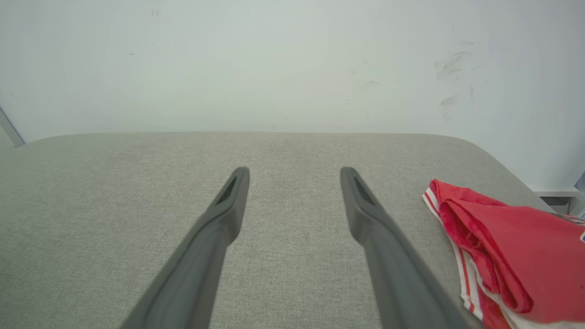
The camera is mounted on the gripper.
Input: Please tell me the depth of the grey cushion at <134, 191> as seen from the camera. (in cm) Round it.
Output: The depth is 34 centimetres.
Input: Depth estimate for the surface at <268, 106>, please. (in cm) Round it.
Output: Maybe 65 centimetres.
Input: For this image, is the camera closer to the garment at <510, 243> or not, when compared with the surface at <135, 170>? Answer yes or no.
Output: yes
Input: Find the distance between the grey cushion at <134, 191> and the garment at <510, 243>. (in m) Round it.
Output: They're about 0.46 metres apart.
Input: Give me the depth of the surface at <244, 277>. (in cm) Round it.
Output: Close to 23 centimetres.
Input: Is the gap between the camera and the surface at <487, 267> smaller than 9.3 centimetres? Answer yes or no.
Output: no
